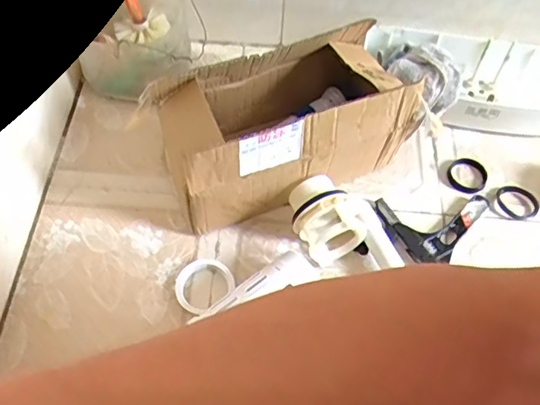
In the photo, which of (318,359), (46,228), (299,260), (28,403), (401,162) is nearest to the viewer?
(28,403)

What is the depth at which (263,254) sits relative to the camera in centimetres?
71.3

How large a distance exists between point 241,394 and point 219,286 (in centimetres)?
50.7

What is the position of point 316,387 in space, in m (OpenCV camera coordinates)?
(0.016, 0.065, 0.194)

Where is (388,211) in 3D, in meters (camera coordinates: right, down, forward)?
(0.158, 0.012, 0.739)

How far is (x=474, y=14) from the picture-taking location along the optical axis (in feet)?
2.787

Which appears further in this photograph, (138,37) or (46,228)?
(138,37)

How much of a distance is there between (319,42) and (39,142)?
386 mm

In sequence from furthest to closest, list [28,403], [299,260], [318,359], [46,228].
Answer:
[46,228] → [299,260] → [318,359] → [28,403]

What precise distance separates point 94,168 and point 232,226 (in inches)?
8.45

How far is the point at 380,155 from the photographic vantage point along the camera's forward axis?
2.403 ft

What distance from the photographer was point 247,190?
0.662 m

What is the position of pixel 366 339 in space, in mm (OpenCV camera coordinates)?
(35, 50, 203)

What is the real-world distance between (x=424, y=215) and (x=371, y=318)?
576 mm

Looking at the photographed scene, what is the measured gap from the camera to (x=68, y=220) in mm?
722

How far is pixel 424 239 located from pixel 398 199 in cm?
7.8

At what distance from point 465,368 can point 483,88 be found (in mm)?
703

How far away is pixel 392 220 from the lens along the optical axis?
0.736 m

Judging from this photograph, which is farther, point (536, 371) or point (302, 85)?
point (302, 85)

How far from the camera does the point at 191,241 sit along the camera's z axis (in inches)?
28.09

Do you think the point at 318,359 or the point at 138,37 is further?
the point at 138,37

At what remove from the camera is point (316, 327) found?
20.5 centimetres

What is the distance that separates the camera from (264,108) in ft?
2.628
